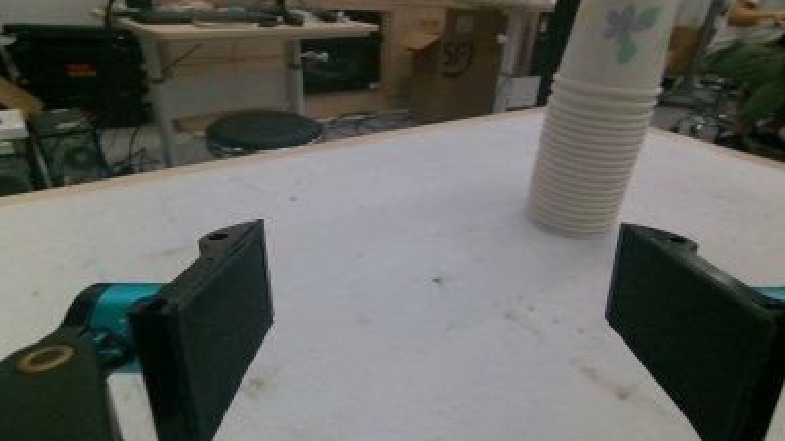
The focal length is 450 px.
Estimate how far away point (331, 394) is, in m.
0.203
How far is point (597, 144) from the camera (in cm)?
30.6
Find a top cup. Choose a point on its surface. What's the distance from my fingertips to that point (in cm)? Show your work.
Where the fingertips would meet: at (437, 271), depth ≈ 11.4 cm
Top cup: at (617, 42), depth ≈ 27.9 cm
Ahead = object depth − fingertip depth = 27.9 − 11.4 = 16.5 cm
Right of the fingertips ≈ 12.8 cm
Down from the fingertips ≈ -13.4 cm
Straight-line distance = √(ahead² + right² + down²) = √(16.5² + 12.8² + (-13.4)²) = 24.8 cm
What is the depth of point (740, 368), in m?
0.067
